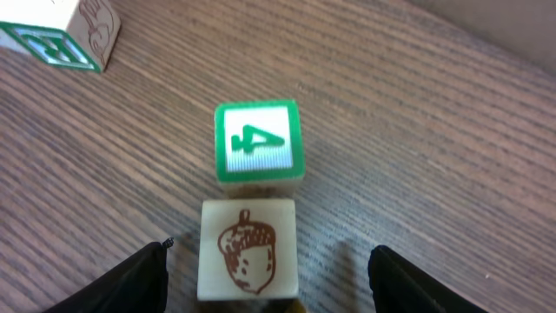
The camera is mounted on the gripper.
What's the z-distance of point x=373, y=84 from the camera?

0.144 meters

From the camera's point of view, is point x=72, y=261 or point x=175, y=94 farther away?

point x=175, y=94

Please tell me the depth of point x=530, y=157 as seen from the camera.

0.135 meters

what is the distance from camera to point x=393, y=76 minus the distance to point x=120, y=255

0.032 meters

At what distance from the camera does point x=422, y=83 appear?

0.146 meters

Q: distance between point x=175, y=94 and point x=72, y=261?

0.084 meters

